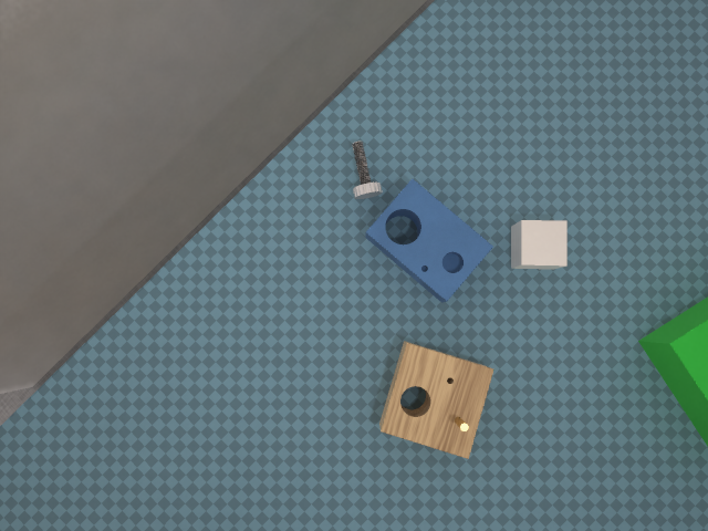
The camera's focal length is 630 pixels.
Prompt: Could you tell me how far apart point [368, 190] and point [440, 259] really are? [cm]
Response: 8 cm.

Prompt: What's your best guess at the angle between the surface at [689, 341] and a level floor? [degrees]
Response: 1 degree.

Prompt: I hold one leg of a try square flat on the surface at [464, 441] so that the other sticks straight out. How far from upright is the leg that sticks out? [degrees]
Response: 0 degrees.

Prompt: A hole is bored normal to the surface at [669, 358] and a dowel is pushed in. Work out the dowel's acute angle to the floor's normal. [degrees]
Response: 90 degrees.

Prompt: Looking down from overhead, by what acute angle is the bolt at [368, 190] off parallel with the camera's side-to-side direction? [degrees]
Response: 78 degrees.

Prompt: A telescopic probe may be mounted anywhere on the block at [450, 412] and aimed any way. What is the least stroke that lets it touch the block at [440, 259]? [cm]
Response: 4 cm.

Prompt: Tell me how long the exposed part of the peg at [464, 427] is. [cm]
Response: 3 cm.

